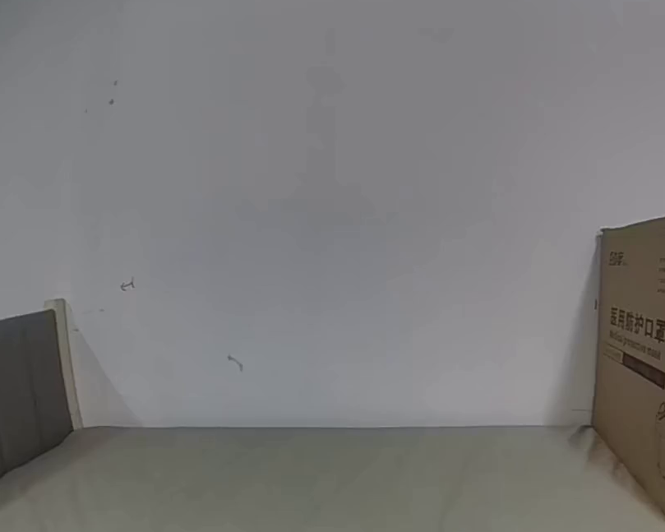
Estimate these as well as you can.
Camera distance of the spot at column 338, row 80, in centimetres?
117.3 cm
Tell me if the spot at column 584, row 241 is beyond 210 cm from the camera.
no
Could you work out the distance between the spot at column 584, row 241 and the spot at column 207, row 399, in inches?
41.8 in
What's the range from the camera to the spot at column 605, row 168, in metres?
1.013 m
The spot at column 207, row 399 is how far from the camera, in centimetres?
124.6 cm
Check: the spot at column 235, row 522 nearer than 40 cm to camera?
no
